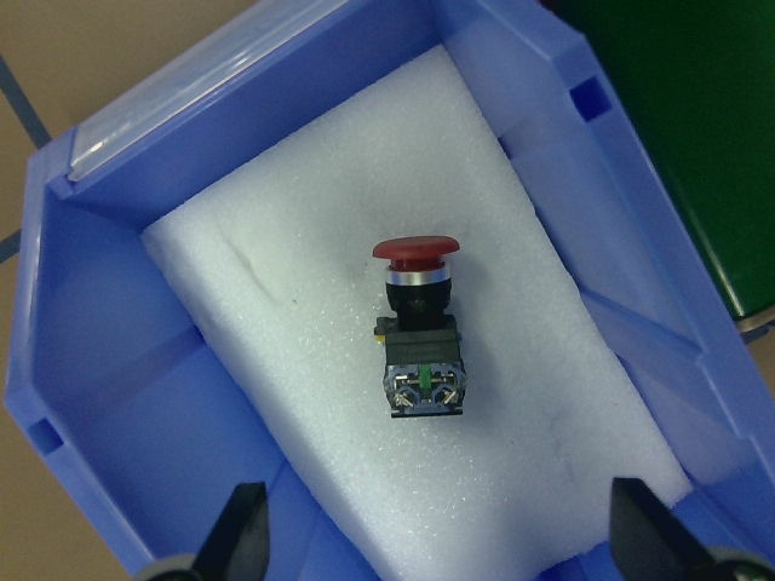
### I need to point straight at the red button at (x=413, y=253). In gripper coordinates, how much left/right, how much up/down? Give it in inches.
Left 0.1 in, up 2.6 in.

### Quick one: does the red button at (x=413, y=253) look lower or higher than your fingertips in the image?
Higher.

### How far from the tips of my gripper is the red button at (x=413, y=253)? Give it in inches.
About 4.1 in.

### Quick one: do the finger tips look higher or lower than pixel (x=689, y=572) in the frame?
Higher.

